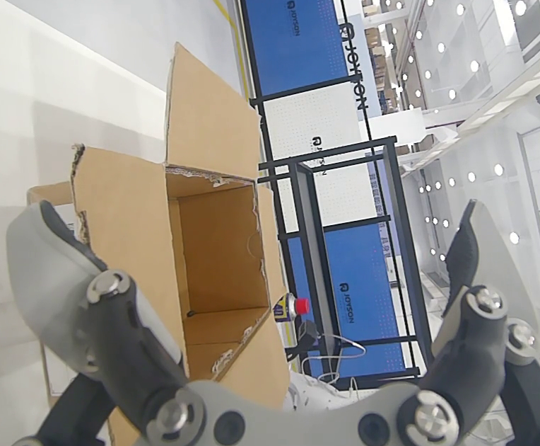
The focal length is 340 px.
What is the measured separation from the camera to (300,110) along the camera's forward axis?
3.322m

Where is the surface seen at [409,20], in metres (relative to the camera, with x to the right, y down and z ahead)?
(2.316, -3.362, 5.114)

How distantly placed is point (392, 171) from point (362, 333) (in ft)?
8.477

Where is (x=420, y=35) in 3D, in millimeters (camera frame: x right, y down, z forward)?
(2546, -3161, 5204)

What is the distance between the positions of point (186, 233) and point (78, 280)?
568 millimetres

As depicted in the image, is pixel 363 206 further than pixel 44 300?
Yes

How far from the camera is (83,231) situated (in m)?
0.208

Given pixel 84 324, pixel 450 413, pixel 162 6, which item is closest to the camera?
pixel 450 413

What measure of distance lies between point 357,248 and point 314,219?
81.06 inches

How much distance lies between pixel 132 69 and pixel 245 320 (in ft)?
5.106

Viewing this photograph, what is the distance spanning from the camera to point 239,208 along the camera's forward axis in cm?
62.5

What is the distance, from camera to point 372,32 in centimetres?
512.3

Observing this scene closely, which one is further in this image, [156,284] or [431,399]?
[156,284]

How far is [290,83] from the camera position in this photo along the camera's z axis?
3334 mm

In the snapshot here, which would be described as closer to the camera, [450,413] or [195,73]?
[450,413]

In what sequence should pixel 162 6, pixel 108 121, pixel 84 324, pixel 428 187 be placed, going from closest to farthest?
pixel 84 324, pixel 108 121, pixel 162 6, pixel 428 187

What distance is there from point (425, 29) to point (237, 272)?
20.435 feet

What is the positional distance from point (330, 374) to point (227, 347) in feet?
2.773

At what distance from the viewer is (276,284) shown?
664 millimetres

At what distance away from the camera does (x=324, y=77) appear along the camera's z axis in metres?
3.244

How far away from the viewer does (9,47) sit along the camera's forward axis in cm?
35.6

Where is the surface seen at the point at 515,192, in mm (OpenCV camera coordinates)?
(3699, -431, 4692)

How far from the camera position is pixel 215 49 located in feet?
8.973
